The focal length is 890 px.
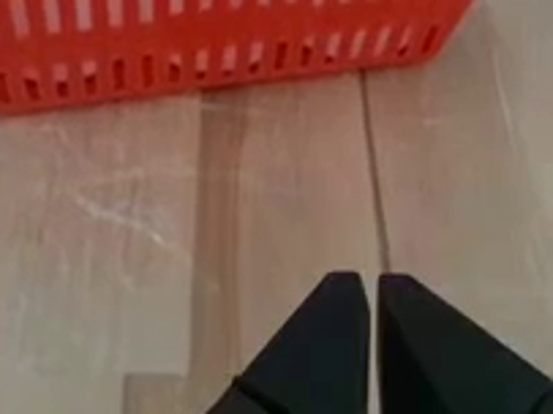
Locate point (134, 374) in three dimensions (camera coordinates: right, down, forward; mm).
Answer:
(-30, 35, 190)

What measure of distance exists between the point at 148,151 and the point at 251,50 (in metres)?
0.04

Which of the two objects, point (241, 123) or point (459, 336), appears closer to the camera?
point (459, 336)

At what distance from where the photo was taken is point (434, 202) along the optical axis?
0.739 ft

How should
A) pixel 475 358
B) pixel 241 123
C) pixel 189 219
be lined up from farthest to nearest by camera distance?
1. pixel 241 123
2. pixel 189 219
3. pixel 475 358

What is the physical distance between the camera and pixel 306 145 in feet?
0.77

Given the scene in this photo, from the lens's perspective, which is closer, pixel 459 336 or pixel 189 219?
pixel 459 336

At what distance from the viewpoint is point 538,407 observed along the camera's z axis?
71 mm

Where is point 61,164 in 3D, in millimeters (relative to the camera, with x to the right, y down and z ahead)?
(-53, -11, 223)

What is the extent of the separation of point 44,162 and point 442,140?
4.10 inches

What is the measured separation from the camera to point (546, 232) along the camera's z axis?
0.22m

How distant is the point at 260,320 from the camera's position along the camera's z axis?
0.657 feet

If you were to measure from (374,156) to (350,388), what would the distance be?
162 millimetres

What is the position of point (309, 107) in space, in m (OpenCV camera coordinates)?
(0.009, -0.027, 0.242)

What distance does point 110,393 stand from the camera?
7.35 inches

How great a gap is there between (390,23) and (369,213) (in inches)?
2.03

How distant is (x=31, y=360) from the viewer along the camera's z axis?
0.19 metres

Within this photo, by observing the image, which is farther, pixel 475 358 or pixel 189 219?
pixel 189 219

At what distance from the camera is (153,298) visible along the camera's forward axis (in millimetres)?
202

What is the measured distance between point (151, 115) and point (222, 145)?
0.02 m

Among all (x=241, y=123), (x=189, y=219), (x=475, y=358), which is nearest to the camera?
(x=475, y=358)

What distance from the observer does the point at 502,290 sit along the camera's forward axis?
0.21m
